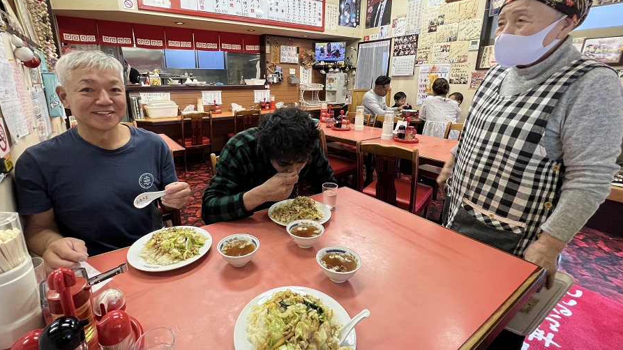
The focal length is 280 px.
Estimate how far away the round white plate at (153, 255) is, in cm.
106.3
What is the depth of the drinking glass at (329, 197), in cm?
148.0
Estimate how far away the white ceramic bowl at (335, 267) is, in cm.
93.5
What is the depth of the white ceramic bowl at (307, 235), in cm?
112.2
